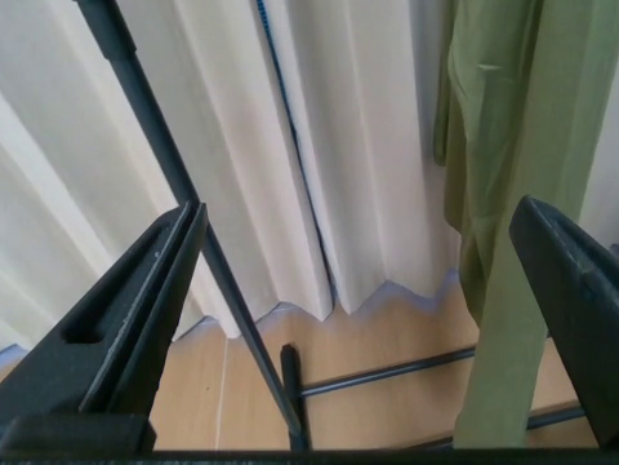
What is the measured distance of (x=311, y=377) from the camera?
0.889 meters

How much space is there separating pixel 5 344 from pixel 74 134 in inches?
26.52

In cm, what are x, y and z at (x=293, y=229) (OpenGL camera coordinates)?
(-2.9, 0.7, -81.2)

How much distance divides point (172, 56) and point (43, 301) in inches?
24.01

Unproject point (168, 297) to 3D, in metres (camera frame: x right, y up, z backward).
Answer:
(-0.039, -0.018, -0.116)

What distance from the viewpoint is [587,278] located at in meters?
0.103

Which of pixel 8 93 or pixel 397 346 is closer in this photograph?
pixel 8 93

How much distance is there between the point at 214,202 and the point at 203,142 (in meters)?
0.119

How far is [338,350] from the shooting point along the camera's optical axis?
922 millimetres

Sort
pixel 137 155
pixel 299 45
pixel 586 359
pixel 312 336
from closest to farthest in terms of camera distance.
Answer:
pixel 586 359 < pixel 299 45 < pixel 137 155 < pixel 312 336

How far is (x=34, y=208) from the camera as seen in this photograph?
0.799m

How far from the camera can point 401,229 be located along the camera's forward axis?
0.841 metres

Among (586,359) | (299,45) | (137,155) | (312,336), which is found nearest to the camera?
(586,359)

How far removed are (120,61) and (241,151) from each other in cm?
41.3

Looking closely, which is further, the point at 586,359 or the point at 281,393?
the point at 281,393

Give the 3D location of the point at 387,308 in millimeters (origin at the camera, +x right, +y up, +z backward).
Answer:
(186, -177, -973)

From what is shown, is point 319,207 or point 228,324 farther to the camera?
point 228,324

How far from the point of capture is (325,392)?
0.859 meters

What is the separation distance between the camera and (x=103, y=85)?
65.7 cm

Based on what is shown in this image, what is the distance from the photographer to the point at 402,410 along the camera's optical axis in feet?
2.635

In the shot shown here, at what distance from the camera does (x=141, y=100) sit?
1.174 ft

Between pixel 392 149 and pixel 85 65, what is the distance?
502mm

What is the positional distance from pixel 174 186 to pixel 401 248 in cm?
57.5
